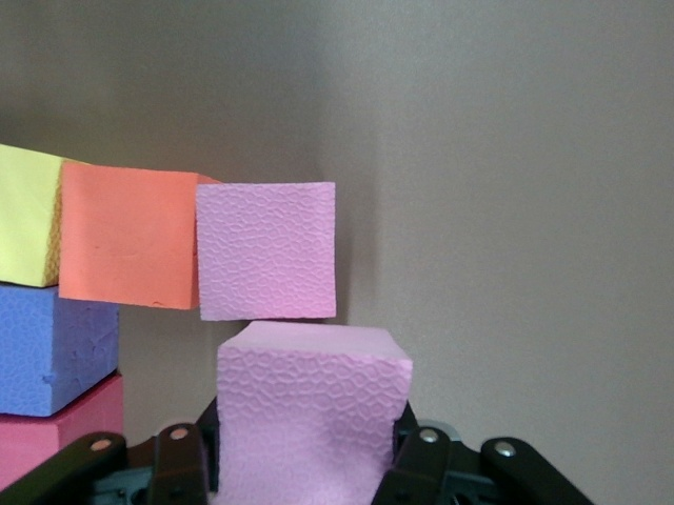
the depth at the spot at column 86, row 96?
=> 23cm
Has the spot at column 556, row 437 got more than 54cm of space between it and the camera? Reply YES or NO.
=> NO
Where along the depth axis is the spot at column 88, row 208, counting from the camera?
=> 17cm
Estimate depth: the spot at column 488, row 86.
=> 23cm
